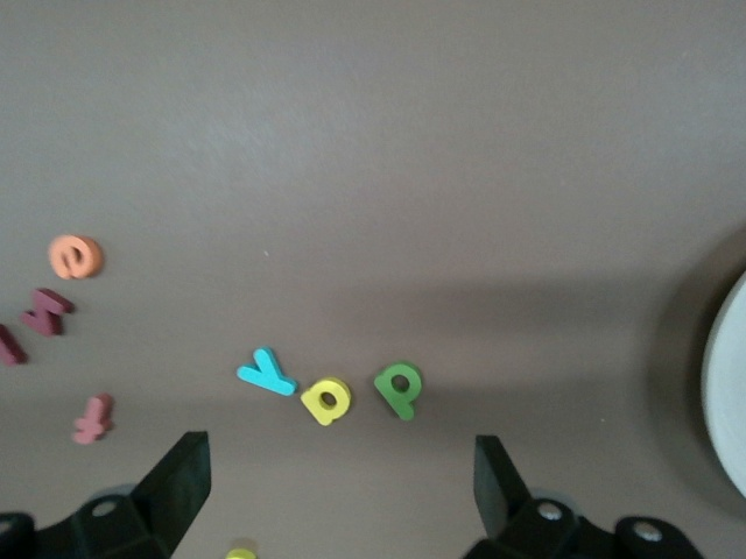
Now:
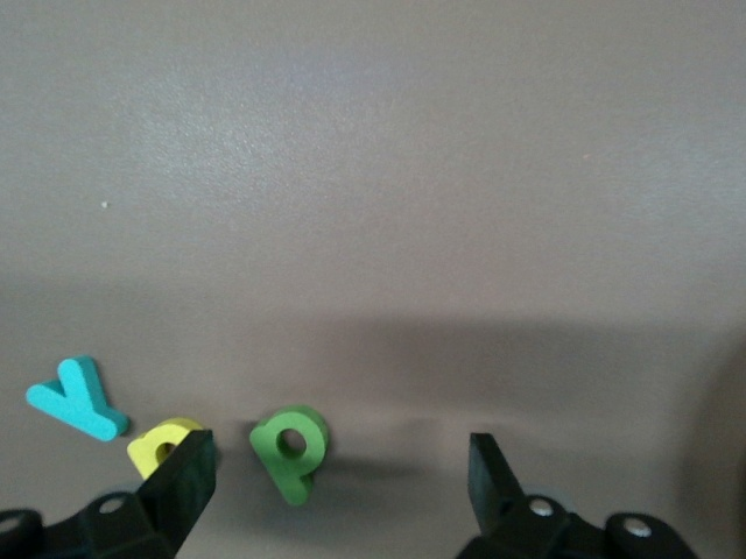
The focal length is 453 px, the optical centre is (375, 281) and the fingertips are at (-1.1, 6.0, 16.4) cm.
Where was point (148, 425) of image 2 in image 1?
[310, 384]
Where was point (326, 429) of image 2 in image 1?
[420, 372]
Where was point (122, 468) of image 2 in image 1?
[300, 411]
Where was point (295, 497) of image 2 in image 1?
[407, 416]
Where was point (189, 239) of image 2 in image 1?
[315, 248]
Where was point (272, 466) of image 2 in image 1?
[390, 399]
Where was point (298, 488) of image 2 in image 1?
[408, 409]
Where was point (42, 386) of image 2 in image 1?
[246, 367]
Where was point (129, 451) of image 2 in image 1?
[302, 400]
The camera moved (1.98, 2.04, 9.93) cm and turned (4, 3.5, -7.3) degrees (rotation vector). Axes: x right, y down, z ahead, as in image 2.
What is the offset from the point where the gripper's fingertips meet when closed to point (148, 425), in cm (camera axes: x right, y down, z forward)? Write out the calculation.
Match in image 1: (310, 384)
Lens distortion: small
With the camera's turn undone = (310, 384) rotated by (-4, -3.5, 7.3) degrees = (265, 408)
Parallax in x = 265 - 148 = 117 px
Pixels from centre = 265 - 375 = -110 px
Depth = (focal length * move right - pixels from centre * move ahead) / parallax = (453 * 1.98 - (-110) * 9.93) / 117 = (896.94 - (-1092.3)) / 117 = 1989.24 / 117 = 17.0 cm
Right of the camera = (x - centre x) * depth / focal length = (148 - 375) * 17.0 / 453 = -8.5 cm
Down from the camera = (y - centre y) * depth / focal length = (425 - 281) * 17.0 / 453 = 5.4 cm
Offset = (right, down, depth) - fingertips = (-8.5, 5.4, 17.0) - (-1.1, 6.0, 16.4) = (-7.4, -0.6, 0.6) cm
Is that point where the fingertips would close? no
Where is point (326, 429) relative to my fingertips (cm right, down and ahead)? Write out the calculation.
Match in image 1: (420, 372)
Lens distortion: small
With the camera's turn undone = (420, 372) rotated by (-4, -3.5, 7.3) degrees = (379, 408)
Parallax in x = 379 - 326 = 53 px
Pixels from centre = 379 - 375 = 4 px
Depth = (focal length * move right - pixels from centre * move ahead) / parallax = (453 * 1.98 - 4 * 9.93) / 53 = (896.94 - 39.72) / 53 = 857.22 / 53 = 16.2 cm
Right of the camera = (x - centre x) * depth / focal length = (326 - 375) * 16.2 / 453 = -1.8 cm
Down from the camera = (y - centre y) * depth / focal length = (429 - 281) * 16.2 / 453 = 5.3 cm
Offset = (right, down, depth) - fingertips = (-1.8, 5.3, 16.2) - (-1.1, 6.0, 16.4) = (-0.7, -0.7, -0.2) cm
Is that point where the fingertips would close? yes
